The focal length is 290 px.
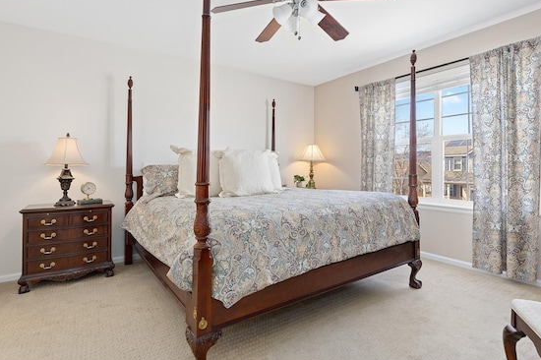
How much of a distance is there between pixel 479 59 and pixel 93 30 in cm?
403

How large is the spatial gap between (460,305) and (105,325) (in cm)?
268

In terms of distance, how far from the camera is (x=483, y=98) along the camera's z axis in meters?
2.86

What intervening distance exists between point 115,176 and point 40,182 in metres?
0.67

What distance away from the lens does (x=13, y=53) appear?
290cm

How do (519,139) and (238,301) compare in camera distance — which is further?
(519,139)

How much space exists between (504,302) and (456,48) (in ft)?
8.57

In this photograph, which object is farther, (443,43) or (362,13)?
(443,43)

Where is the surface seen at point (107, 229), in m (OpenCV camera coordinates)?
(-1.64, 0.50, 2.99)

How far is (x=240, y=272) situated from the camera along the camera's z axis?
1574 millimetres

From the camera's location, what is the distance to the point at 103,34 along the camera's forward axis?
3.12 m

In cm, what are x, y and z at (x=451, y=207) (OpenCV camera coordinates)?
(208, 31, 324)

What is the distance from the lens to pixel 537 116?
8.27ft

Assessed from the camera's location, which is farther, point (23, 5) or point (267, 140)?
point (267, 140)

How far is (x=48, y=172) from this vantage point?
3.07m

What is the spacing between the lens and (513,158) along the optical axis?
267 centimetres

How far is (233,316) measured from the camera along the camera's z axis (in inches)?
63.6

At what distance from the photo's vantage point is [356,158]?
433 centimetres

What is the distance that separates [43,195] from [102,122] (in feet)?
3.13

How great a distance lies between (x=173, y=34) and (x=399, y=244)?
312 centimetres

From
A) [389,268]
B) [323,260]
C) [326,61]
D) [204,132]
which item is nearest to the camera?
[204,132]

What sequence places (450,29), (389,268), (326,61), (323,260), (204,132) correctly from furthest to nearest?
(326,61) > (450,29) > (389,268) > (323,260) > (204,132)

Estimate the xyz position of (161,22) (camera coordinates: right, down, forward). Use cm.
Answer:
(-107, -156, 284)
